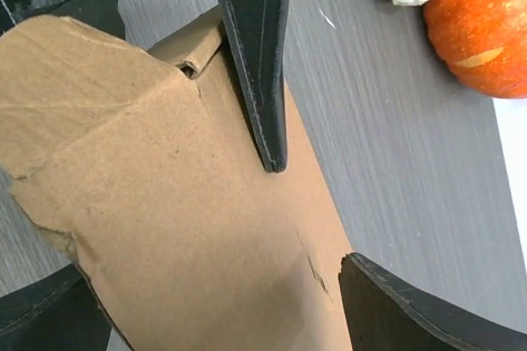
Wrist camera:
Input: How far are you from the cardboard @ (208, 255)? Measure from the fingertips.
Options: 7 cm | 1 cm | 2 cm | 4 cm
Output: 4 cm
